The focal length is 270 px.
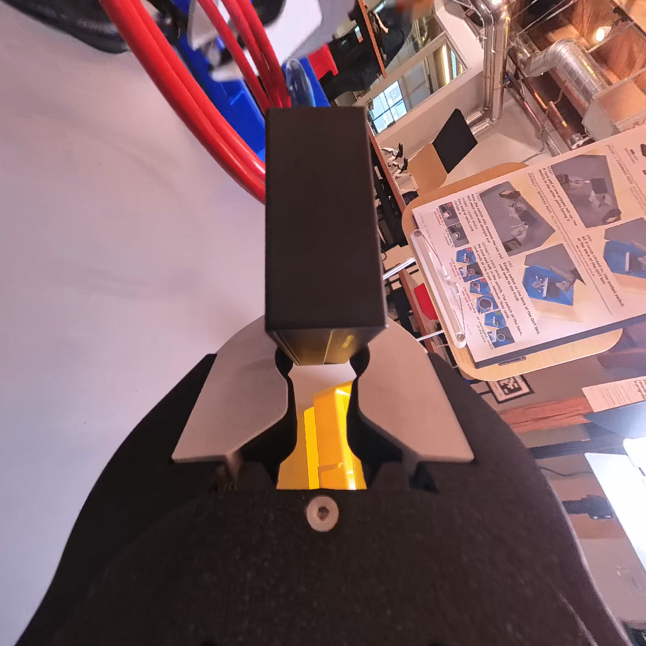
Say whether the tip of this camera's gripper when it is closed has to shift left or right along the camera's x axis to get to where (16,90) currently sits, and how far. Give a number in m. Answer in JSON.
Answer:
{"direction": "left", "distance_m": 0.180}

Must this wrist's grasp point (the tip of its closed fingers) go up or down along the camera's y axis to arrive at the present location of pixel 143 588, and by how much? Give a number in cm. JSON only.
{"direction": "down", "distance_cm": 4.8}

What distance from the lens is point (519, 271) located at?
1.423 feet

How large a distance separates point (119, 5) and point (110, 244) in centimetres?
14.4

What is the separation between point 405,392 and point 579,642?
1.94 inches

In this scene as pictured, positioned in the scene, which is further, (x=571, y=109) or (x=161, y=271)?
(x=571, y=109)

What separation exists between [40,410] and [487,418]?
6.89 inches

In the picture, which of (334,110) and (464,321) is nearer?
(334,110)

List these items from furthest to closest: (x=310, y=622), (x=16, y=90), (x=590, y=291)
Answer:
(x=590, y=291)
(x=16, y=90)
(x=310, y=622)

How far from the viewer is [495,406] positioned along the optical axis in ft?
8.810

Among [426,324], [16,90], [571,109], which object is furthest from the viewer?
[571,109]

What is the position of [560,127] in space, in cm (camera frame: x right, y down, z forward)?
(296.6, -244.1, 338.7)

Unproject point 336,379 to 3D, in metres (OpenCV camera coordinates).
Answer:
(0.019, 0.076, 0.368)

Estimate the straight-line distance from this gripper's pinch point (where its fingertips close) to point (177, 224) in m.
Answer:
0.165

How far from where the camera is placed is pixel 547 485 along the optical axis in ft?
0.189

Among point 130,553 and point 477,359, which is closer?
point 130,553

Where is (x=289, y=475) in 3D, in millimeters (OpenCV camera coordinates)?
(-28, 129, 230)

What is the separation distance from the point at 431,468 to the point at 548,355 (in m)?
0.467

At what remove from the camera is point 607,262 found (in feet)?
1.352

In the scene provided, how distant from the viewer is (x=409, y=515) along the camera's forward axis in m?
0.049

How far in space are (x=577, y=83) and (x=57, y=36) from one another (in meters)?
4.262

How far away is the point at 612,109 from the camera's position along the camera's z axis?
2.418m

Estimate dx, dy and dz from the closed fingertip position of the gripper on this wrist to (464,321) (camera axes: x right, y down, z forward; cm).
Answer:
(22.7, 0.6, 28.9)

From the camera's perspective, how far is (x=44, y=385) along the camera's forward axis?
0.123m

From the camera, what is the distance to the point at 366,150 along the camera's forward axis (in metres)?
0.061

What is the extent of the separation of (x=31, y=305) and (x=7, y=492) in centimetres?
8.0

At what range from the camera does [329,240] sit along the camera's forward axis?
5.6 centimetres
